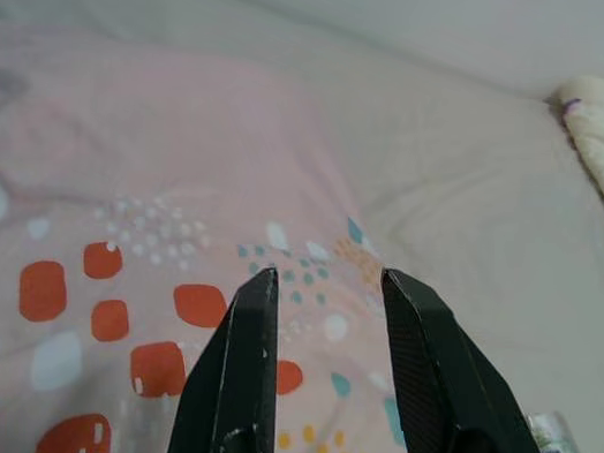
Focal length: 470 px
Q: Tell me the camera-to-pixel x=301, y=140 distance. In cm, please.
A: 44.3 cm
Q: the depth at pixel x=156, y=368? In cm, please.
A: 24.2 cm
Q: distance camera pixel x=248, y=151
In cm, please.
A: 38.6 cm
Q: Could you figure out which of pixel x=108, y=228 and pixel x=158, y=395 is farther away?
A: pixel x=108, y=228
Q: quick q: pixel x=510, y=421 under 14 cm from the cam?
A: yes
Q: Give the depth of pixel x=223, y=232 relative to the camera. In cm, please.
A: 31.1 cm
